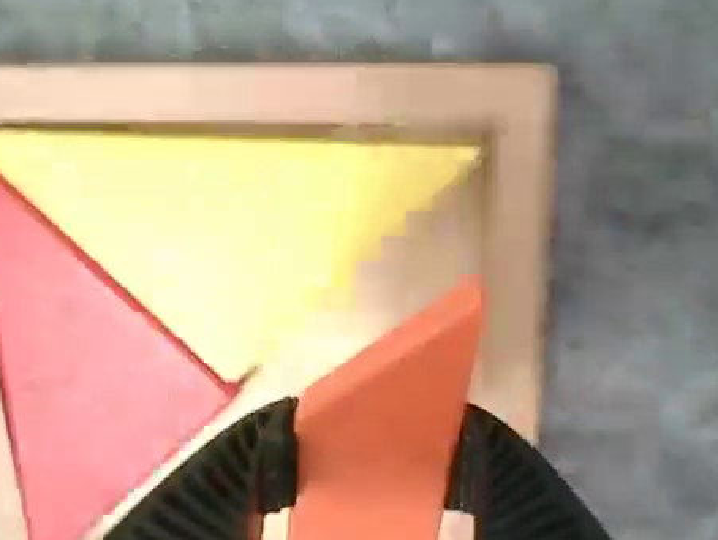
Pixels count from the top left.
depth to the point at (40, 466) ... 15.6 cm.
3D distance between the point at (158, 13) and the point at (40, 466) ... 9.7 cm.
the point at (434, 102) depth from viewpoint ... 12.9 cm.
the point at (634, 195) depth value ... 13.9 cm.
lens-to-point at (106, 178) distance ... 13.7 cm.
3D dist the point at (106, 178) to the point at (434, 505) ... 8.4 cm.
